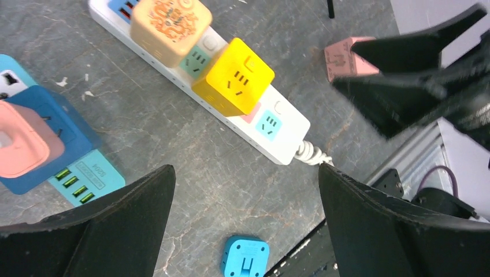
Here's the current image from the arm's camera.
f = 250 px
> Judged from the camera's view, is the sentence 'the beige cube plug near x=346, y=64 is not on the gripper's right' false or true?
false
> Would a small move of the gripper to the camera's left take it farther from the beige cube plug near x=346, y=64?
yes
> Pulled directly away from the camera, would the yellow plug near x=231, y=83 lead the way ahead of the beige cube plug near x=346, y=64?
no
